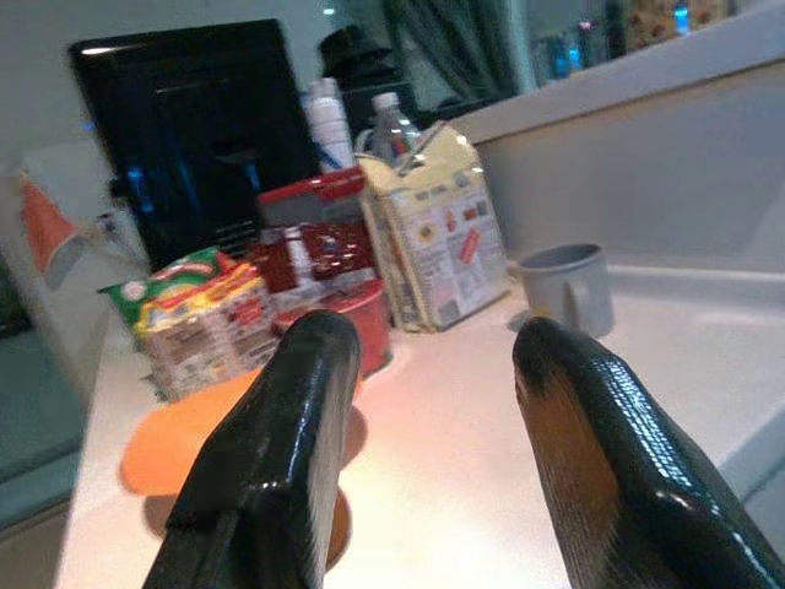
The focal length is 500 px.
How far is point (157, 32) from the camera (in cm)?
66.0
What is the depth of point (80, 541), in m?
0.380
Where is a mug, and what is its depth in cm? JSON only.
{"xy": [564, 287], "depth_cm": 44.8}
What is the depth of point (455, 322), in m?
0.601
